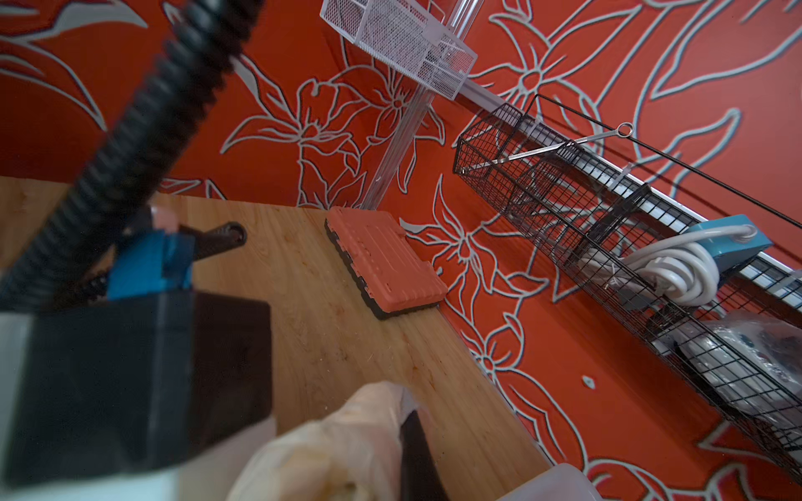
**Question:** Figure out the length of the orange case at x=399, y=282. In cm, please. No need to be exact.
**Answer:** 27 centimetres

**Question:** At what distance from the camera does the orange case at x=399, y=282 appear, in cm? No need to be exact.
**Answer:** 55 centimetres

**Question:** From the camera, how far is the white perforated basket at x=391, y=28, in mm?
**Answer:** 429 millimetres

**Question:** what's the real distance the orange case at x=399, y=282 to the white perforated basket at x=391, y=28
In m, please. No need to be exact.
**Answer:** 0.40 metres

